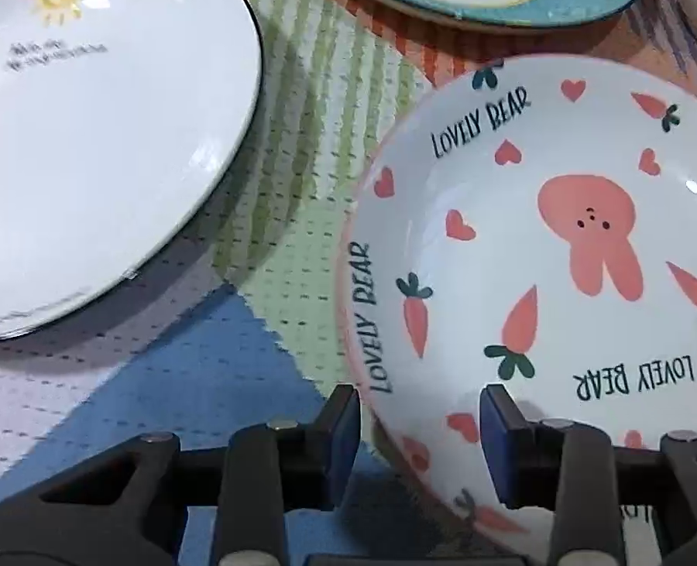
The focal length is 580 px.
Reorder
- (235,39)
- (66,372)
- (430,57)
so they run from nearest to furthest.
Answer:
(66,372) → (235,39) → (430,57)

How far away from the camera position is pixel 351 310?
6.68 inches

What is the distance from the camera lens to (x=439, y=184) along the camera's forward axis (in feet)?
0.678

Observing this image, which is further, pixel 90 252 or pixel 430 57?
pixel 430 57

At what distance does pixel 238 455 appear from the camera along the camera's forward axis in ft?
0.307

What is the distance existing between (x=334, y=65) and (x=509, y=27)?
0.260 ft

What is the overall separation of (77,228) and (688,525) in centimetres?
22.1

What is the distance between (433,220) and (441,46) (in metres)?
0.101

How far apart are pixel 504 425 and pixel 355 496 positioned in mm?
80

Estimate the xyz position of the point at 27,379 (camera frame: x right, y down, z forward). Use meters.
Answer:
(-0.120, 0.036, 0.190)

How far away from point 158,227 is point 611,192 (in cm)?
17.5

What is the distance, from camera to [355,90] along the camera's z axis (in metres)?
0.241

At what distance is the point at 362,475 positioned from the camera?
0.181m

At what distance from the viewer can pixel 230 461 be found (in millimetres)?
92

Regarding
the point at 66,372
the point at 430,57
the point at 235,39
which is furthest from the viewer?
the point at 430,57

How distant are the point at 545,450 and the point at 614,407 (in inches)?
3.86

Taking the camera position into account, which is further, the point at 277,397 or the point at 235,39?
the point at 235,39

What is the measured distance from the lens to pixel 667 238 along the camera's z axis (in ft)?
0.688

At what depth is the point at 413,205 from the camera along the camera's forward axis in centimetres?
20.0

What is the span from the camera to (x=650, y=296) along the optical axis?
201 mm

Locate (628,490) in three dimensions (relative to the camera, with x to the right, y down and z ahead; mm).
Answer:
(48, 37, 89)

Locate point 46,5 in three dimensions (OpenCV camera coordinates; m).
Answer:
(-0.157, -0.137, 0.240)

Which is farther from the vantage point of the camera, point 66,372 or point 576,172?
point 576,172
